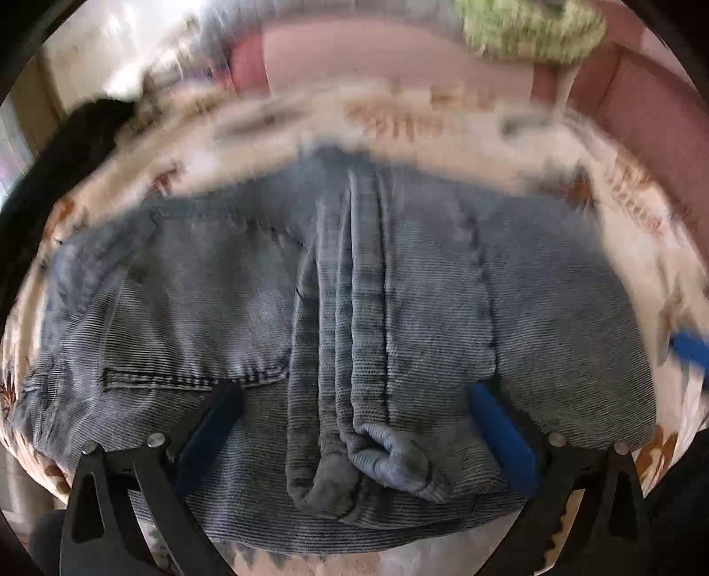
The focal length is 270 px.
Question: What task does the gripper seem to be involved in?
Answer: Folding or handling clothing

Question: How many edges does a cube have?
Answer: 12

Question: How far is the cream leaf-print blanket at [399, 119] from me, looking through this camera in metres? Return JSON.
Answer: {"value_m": 0.281}

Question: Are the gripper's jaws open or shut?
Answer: Open

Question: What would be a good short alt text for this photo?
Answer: Gripper over a denim garment on patterned fabric

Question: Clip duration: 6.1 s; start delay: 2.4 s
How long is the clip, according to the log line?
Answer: 6.1 s

